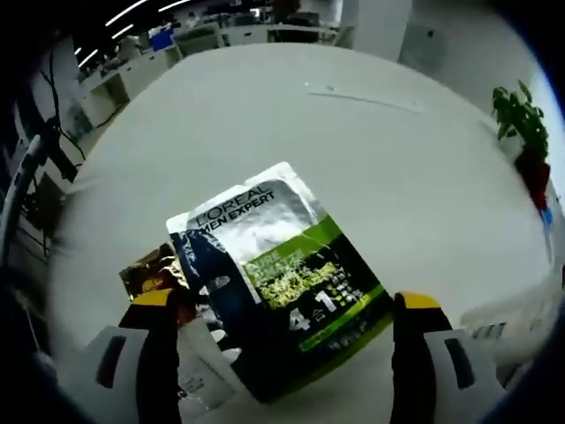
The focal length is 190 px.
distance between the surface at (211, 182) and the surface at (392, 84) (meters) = 0.495
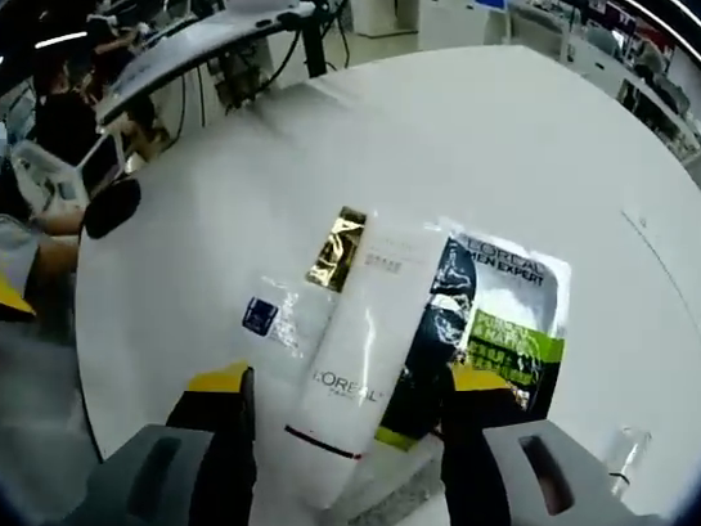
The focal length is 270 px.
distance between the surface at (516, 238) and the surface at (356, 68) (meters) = 0.373
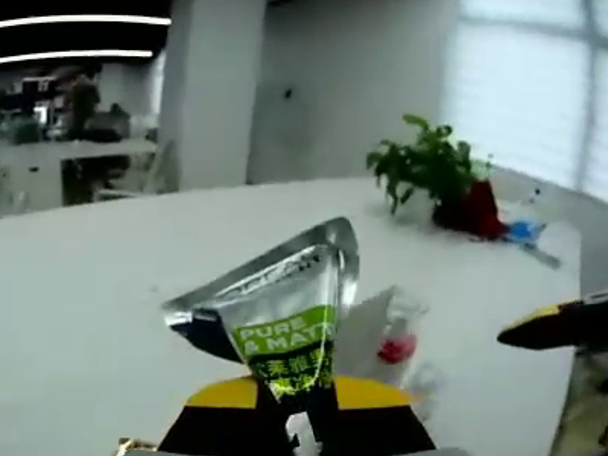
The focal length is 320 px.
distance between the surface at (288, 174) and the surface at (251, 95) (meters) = 1.070
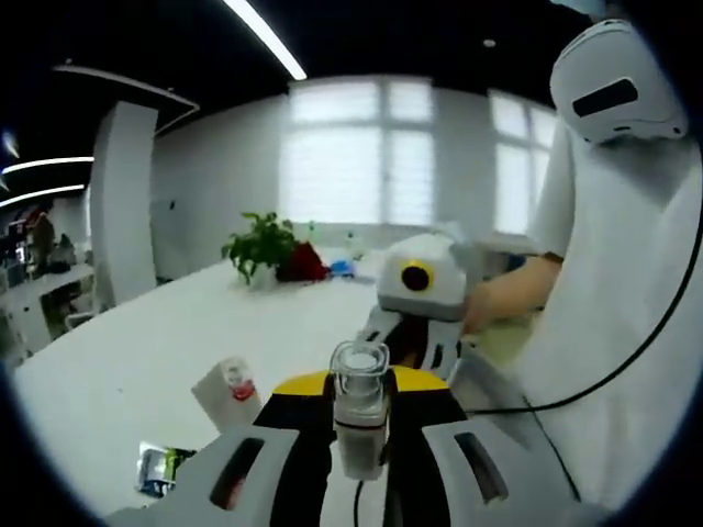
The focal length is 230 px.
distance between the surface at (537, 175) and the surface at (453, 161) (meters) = 1.203
